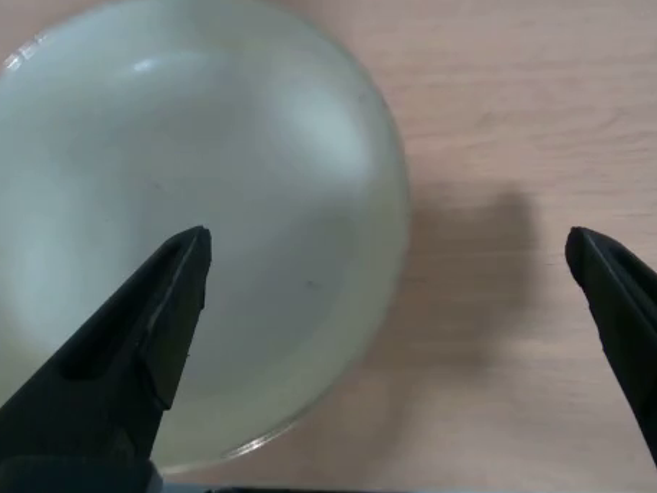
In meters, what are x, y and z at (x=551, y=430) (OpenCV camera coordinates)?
(0.072, 0.059, 0.147)

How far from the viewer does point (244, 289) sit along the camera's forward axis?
0.17 metres

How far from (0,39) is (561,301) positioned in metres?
0.27

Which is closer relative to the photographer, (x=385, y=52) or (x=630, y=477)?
(x=630, y=477)

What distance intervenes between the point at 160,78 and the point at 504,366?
169 mm

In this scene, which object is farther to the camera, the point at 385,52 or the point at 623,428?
the point at 385,52

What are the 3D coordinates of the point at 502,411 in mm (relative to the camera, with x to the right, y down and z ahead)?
(57, 54, 151)

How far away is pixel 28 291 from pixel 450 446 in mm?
165

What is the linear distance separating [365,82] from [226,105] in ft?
0.18

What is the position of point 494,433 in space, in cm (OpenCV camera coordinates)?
(5.4, 6.1, 15.0)

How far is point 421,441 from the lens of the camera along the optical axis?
0.500 feet

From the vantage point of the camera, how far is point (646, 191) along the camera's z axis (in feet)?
0.54

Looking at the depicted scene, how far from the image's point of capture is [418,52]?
196 millimetres

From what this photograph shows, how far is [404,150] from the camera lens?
0.18 metres

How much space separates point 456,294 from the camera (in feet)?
0.54

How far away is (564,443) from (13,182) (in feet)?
0.72

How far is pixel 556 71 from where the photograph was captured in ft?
0.60

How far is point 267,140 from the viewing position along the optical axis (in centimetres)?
18.5

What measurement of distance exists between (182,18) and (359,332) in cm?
13.6

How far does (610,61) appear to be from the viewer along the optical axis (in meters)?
0.18
